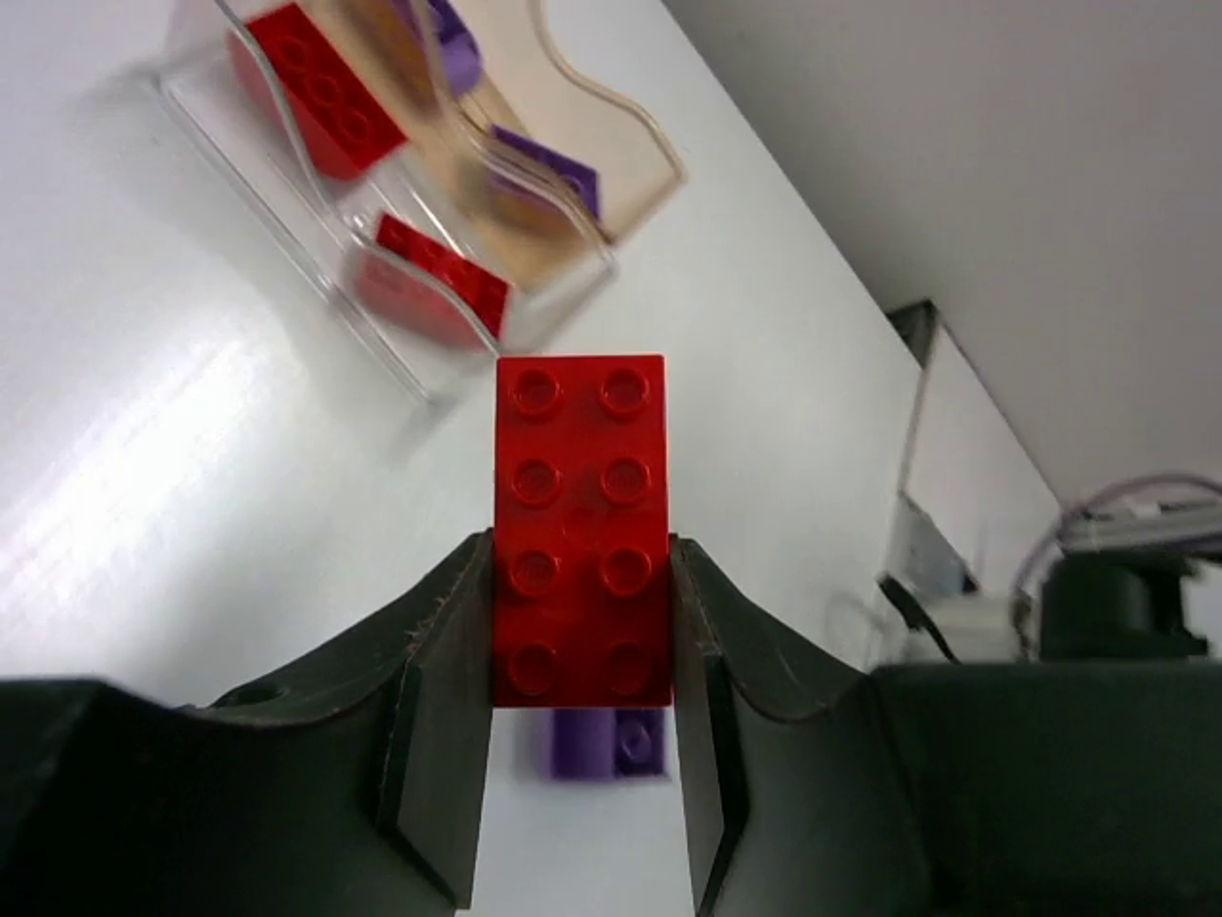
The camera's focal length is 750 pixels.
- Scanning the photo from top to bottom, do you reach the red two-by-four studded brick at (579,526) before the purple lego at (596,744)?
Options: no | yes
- yes
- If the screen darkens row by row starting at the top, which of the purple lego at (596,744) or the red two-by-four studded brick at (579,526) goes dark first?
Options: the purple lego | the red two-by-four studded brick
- the red two-by-four studded brick
